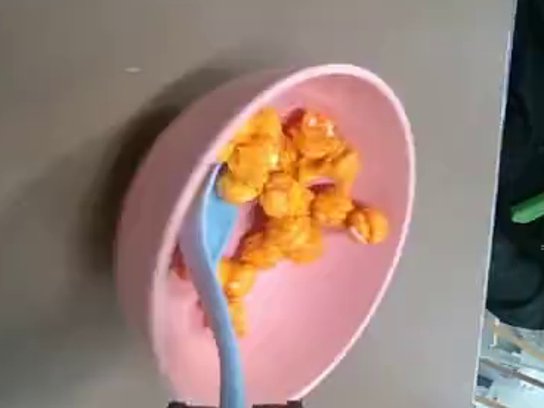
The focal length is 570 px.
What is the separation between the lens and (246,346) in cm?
24.5

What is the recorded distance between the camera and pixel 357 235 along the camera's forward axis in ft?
0.815

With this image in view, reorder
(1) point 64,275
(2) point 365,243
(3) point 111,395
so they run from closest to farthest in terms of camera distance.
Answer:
(1) point 64,275 → (3) point 111,395 → (2) point 365,243

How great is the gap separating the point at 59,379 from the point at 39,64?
4.52 inches

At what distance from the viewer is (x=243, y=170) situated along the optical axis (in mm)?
206

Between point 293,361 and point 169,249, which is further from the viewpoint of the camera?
point 293,361

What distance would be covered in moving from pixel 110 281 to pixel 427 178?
256 mm

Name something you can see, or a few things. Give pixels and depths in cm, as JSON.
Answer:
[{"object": "pink bowl", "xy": [308, 309], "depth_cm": 25.9}]

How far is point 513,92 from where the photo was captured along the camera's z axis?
0.881 metres

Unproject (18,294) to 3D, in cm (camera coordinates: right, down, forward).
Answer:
(-8.5, 3.0, 18.8)

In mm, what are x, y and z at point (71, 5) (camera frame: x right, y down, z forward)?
(-60, -59, 174)

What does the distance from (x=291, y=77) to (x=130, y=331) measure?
12.5cm

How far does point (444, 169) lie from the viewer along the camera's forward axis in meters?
0.416

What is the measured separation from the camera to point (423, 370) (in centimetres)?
52.7

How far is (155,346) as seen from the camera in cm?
16.4

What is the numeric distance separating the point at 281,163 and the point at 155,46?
0.214ft

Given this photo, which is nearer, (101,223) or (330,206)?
(101,223)

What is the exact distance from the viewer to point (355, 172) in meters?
0.251
